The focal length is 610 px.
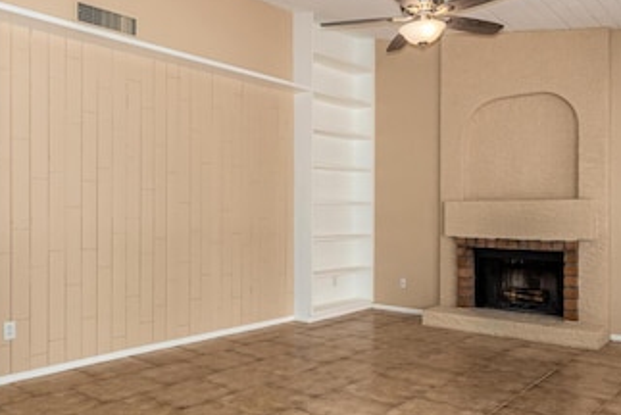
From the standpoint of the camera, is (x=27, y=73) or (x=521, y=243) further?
(x=521, y=243)

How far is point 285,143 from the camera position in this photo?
6.22 metres

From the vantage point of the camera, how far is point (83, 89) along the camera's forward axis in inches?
175

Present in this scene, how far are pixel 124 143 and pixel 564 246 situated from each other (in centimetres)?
418

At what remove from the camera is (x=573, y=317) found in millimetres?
5875

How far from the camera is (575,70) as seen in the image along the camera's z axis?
589cm

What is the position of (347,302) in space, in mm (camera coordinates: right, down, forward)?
(408, 1079, 6892)

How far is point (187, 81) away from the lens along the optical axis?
205 inches

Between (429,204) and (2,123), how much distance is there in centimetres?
446

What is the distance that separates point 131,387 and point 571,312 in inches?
163

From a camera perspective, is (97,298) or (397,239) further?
(397,239)

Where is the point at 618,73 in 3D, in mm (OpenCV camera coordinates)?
(2877, -1250, 5795)

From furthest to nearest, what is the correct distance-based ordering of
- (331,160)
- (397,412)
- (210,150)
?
1. (331,160)
2. (210,150)
3. (397,412)

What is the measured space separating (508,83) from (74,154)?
4258 mm

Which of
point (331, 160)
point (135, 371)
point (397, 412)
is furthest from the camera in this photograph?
point (331, 160)

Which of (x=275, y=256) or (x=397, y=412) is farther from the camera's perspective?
(x=275, y=256)

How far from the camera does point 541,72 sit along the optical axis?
6060mm

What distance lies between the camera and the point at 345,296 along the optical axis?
7.12 meters

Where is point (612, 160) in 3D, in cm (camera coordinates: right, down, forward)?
(285, -44, 584)

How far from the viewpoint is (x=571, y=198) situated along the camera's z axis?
5.93 m

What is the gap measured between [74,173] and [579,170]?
4537mm

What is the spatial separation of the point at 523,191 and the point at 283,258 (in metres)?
2.54

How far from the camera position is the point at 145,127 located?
4.87 metres
